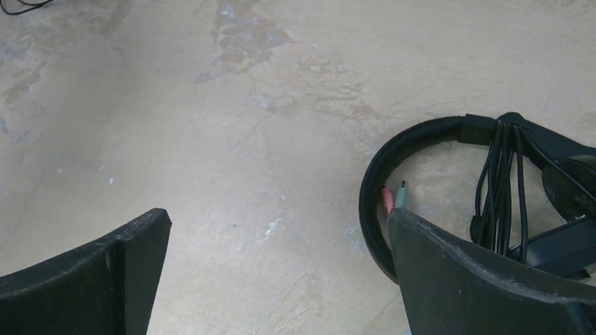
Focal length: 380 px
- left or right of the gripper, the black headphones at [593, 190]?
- Right
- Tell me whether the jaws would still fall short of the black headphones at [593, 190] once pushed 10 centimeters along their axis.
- Nope
